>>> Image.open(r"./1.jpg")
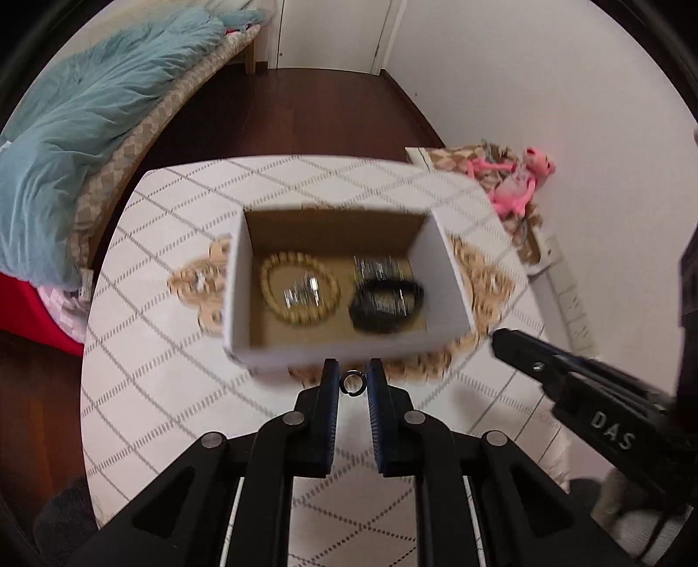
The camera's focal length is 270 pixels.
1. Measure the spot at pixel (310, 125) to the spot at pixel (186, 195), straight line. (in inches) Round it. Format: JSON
{"estimate_in": 44}
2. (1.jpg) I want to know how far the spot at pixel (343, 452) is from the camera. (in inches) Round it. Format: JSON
{"estimate_in": 8}
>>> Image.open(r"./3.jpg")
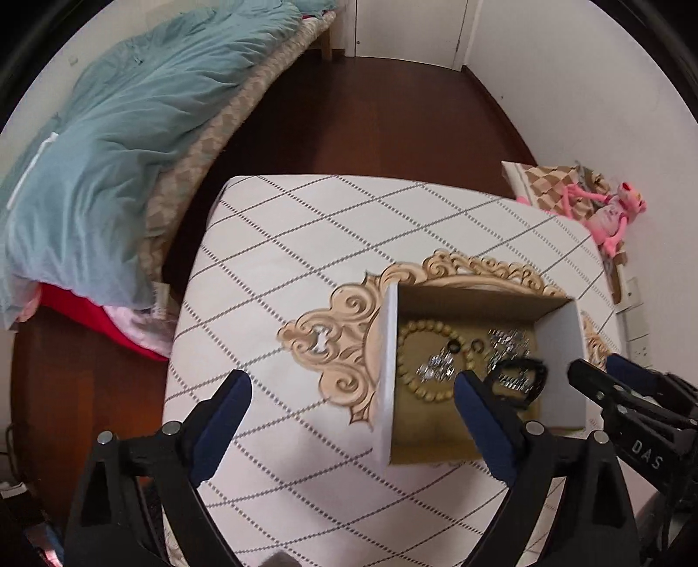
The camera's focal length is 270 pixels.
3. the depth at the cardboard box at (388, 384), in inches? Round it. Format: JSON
{"estimate_in": 6}
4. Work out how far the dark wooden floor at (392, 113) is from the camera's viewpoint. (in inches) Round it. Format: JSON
{"estimate_in": 43}
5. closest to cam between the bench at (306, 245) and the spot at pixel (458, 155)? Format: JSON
{"estimate": "bench at (306, 245)"}
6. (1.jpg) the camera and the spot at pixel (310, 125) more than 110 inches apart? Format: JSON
{"estimate": false}
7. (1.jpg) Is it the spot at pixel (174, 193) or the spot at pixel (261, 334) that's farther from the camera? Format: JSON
{"estimate": "spot at pixel (174, 193)"}
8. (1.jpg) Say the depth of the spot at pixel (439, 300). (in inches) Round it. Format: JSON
{"estimate_in": 9}
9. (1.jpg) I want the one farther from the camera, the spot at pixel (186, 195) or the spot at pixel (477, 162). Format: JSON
{"estimate": "spot at pixel (477, 162)"}
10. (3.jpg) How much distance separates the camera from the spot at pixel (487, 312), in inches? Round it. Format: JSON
{"estimate_in": 8}
